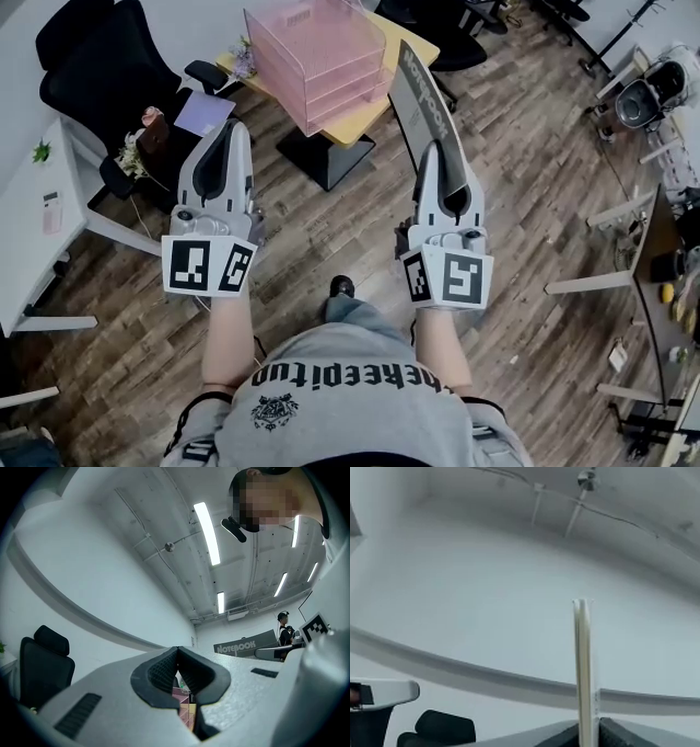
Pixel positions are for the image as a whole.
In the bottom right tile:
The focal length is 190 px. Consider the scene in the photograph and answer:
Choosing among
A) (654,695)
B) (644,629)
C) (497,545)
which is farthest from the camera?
(497,545)

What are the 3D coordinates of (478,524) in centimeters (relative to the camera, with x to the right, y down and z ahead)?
(-51.2, -85.1, 202.5)

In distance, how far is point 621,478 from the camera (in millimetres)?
1641

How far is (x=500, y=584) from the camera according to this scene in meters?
1.628

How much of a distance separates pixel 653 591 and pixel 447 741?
2.343m

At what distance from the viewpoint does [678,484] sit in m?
1.393

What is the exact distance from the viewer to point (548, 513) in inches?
79.23

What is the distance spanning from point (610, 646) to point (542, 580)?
0.831 meters

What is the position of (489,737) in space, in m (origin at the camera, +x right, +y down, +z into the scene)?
(-0.279, 0.821, 1.107)

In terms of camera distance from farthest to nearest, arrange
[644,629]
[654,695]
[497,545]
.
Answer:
[497,545]
[644,629]
[654,695]

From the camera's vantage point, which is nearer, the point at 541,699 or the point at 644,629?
the point at 541,699

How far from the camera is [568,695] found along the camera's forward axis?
1.293 m

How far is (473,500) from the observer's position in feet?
7.112

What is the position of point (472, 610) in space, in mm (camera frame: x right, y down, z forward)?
(-388, 25, 1470)

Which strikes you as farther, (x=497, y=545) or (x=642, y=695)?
(x=497, y=545)

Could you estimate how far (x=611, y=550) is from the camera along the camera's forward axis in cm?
212.1

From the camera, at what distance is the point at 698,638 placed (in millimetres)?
1530

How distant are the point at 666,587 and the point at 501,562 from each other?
199.3 cm

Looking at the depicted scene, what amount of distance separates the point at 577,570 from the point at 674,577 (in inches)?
59.49

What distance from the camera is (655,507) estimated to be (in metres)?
1.683

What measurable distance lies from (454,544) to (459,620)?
31.98 inches

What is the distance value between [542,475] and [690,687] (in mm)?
2712
